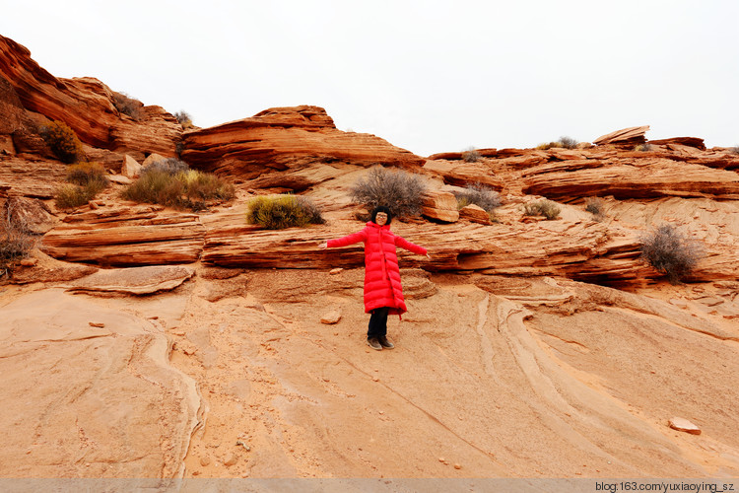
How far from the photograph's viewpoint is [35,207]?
24.6 ft

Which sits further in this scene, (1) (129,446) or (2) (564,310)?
(2) (564,310)

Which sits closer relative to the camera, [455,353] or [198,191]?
[455,353]

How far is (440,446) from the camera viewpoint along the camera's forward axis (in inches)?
111

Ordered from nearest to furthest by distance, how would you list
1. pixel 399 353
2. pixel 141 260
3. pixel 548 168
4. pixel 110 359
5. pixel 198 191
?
1. pixel 110 359
2. pixel 399 353
3. pixel 141 260
4. pixel 198 191
5. pixel 548 168

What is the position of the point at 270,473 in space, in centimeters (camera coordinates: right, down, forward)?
(-72, 164, 227)

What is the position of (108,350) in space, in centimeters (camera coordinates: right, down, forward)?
(-297, 118, 357)

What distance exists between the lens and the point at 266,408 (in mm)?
3070

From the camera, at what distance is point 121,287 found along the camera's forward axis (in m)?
5.36

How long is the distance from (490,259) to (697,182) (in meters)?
13.2

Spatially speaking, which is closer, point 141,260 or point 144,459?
point 144,459

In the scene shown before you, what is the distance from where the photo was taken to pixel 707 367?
4914 mm

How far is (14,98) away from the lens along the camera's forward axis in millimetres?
10414

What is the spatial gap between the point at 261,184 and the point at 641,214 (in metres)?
15.9

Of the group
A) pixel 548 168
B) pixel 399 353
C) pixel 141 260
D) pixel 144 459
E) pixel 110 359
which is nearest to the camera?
pixel 144 459

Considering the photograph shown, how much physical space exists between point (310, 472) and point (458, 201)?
33.2 ft

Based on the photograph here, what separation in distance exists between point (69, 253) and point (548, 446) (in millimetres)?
8818

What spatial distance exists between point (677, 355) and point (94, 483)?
750 centimetres

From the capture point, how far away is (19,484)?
1.86 m

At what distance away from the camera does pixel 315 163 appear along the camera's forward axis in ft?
44.5

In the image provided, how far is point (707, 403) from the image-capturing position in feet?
13.5

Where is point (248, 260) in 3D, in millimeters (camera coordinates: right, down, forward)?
(-2500, 296, 6496)

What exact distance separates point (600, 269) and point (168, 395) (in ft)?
28.8
